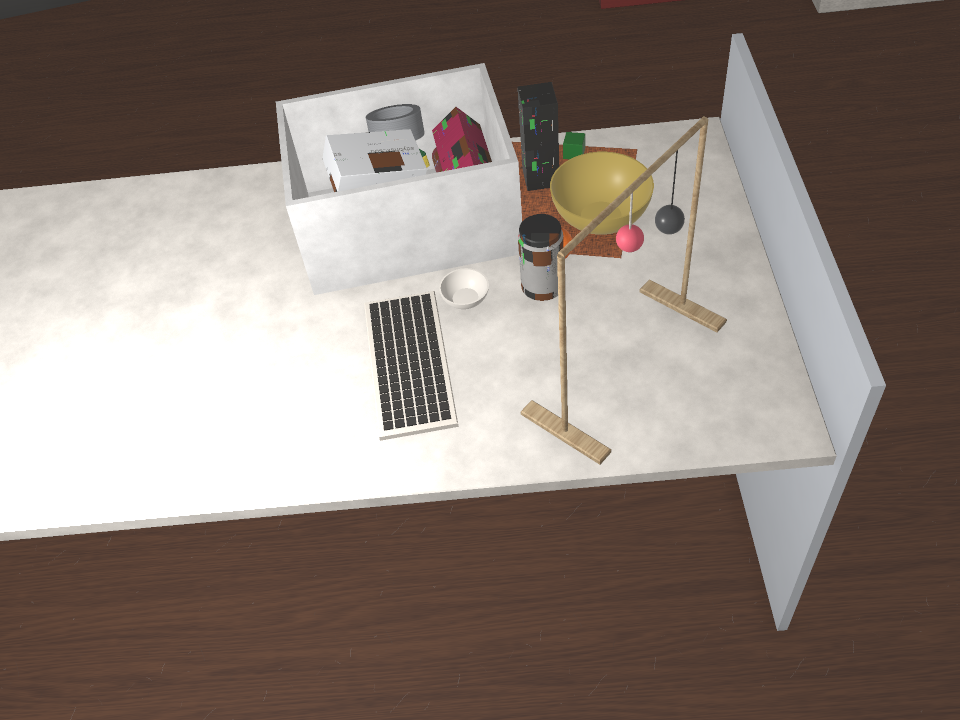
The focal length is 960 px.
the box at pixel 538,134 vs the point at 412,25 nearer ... The box at pixel 538,134.
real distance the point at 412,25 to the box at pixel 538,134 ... 1.89 m.
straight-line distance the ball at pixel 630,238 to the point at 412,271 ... 0.55 m.
